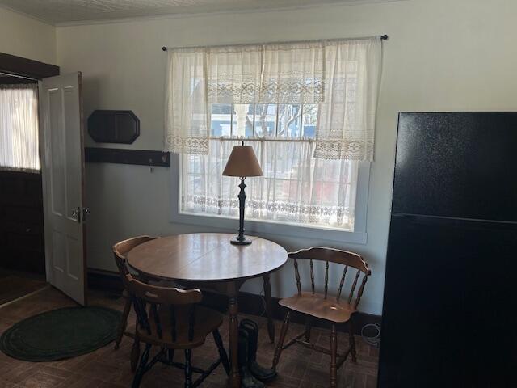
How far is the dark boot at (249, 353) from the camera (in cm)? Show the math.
Endpoints: (251, 319), (260, 387)
Physical size ≈ 43.3 cm
Size in the image = sqrt((260 - 251)^2 + (387 - 319)^2) = 69 px
Focal length ≈ 380 px
Distance = focal length * physical size / size in the image = 380 * 43.3 / 69 = 238.5 cm
